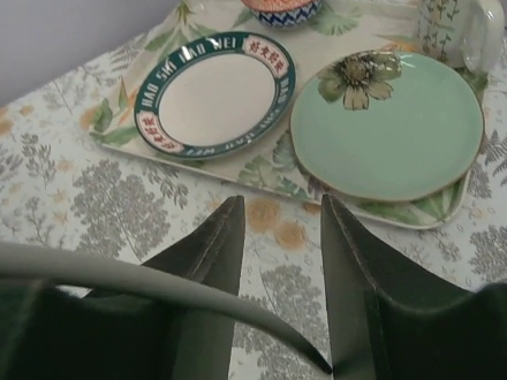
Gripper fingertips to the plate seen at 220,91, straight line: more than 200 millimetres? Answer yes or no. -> Yes.
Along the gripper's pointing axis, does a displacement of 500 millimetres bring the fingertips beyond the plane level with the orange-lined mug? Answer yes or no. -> Yes.
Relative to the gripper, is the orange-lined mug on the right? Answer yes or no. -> Yes.
